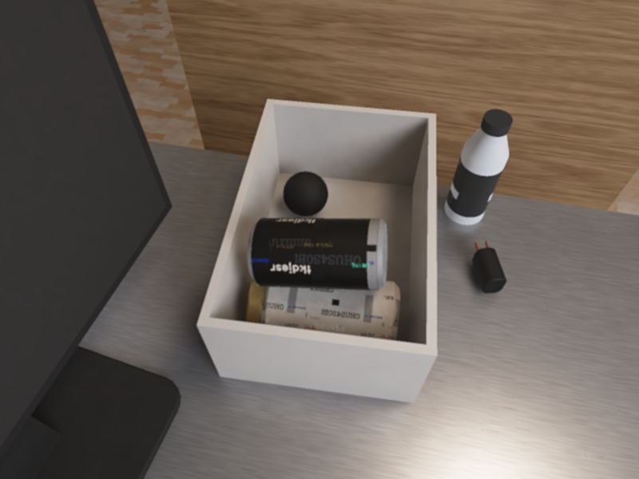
* **the ball seen at <305, 193> camera distance:** 585 millimetres
* **depth of the can seen at <319, 253>:** 424 millimetres
* **less depth (the spot at <574, 160> vs the spot at <485, 164>):** the spot at <485, 164>
* **closest to lens, the plug seen at <488, 269> or the spot at <439, 144>:** the plug seen at <488, 269>
* **estimated 3D distance, the can seen at <319, 253> to the spot at <64, 334>:** 226 millimetres
* **camera range to the bottle seen at <479, 168>:** 544 millimetres
* **Euclidean distance the spot at <181, 250> to the ball seen at <305, 193>:** 168 millimetres
* **farther one between the spot at <64, 334> and the spot at <283, 207>:** the spot at <283, 207>
